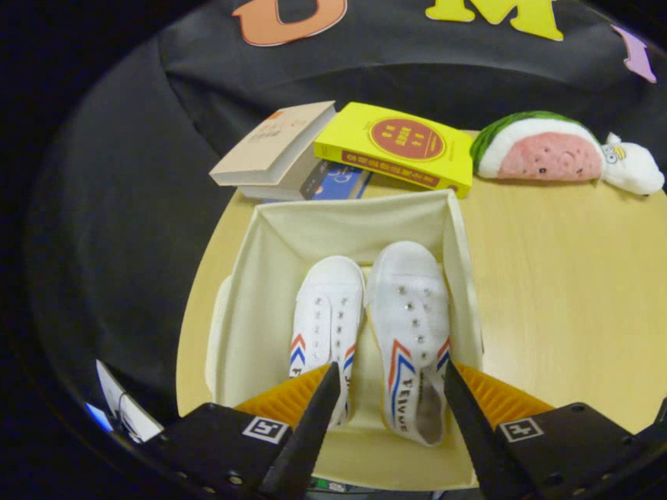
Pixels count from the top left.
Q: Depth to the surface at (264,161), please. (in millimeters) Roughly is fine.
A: 375 millimeters
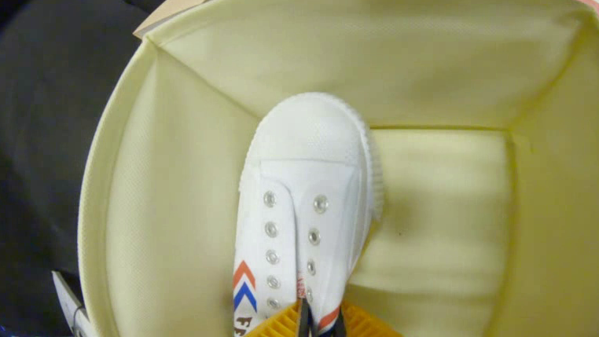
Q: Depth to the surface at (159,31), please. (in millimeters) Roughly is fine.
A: 79 millimeters
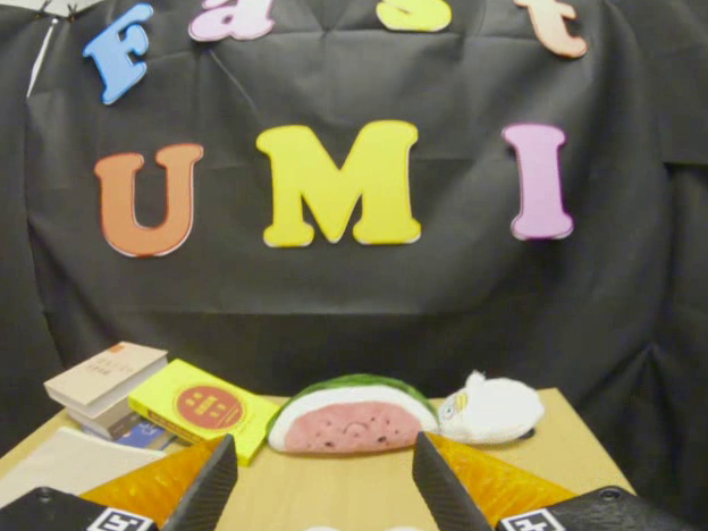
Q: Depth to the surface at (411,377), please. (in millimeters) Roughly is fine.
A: 823 millimeters
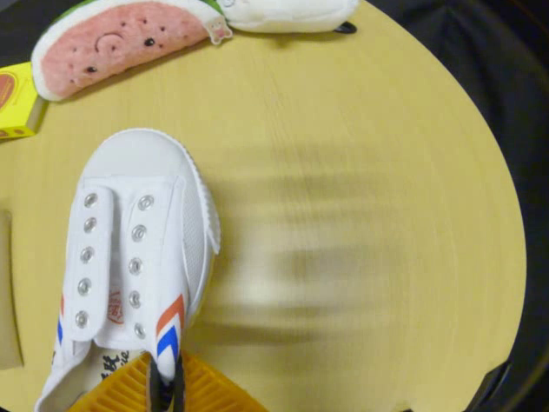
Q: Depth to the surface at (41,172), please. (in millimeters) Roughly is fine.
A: 283 millimeters
